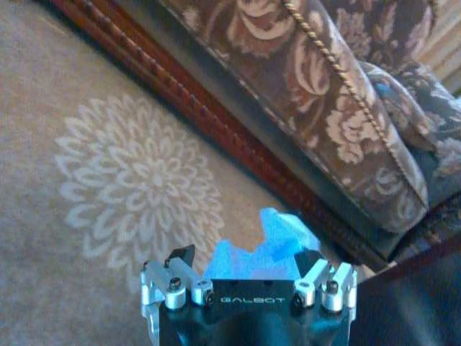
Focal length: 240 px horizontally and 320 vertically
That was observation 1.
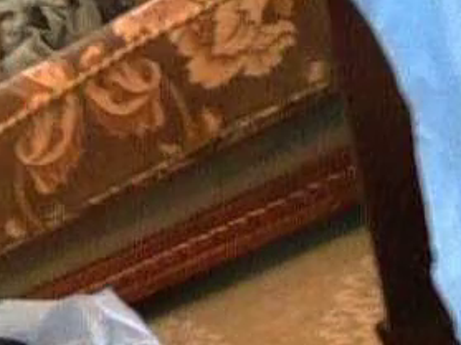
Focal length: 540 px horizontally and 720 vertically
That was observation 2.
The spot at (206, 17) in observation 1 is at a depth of 48.6 cm.
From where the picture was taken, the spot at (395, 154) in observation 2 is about 69.2 cm away.
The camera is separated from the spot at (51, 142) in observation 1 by 47.5 cm.
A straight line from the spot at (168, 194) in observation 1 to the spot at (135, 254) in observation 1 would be 16.1 cm long.
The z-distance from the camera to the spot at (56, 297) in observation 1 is 38.0 cm.
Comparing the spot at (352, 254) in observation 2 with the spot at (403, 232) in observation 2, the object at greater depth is the spot at (352, 254) in observation 2.
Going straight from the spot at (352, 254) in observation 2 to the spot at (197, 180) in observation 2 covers 32.4 cm.
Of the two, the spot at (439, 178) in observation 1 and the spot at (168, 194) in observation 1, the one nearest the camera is the spot at (168, 194) in observation 1.
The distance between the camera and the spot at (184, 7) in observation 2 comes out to 95.0 cm.
